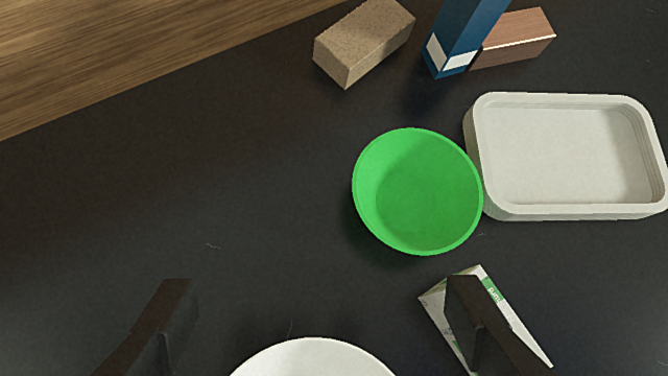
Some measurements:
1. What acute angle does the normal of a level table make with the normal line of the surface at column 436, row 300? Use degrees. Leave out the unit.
90
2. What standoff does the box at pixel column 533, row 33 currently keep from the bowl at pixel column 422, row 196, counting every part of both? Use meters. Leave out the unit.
0.082
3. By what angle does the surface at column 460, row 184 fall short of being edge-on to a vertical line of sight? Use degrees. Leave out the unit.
32
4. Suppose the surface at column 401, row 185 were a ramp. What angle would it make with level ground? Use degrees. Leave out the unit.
0
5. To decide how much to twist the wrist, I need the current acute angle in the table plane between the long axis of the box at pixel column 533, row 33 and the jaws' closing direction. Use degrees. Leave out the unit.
16
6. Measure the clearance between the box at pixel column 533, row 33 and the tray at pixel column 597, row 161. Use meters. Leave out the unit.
0.030
